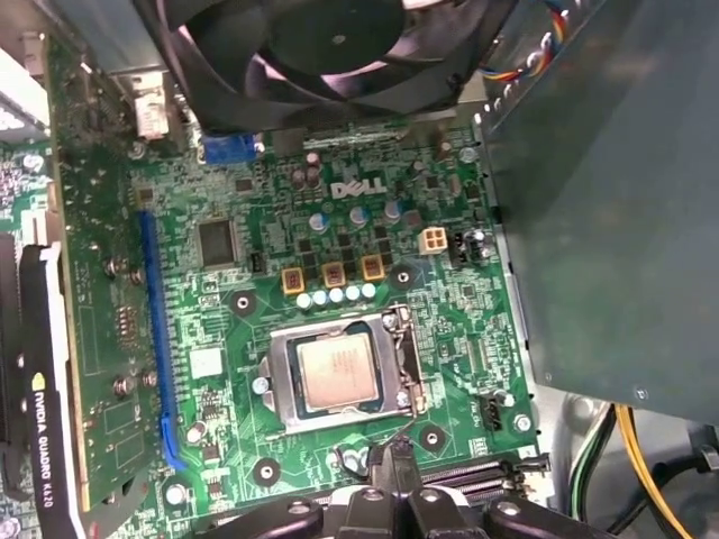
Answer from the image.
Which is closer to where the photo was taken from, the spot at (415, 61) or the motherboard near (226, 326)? spot at (415, 61)
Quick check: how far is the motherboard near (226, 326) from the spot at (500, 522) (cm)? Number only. 14.4
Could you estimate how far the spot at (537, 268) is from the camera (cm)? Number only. 20.2
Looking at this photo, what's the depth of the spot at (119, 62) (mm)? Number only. 165
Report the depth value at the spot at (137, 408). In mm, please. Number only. 161
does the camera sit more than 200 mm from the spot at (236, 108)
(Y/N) N
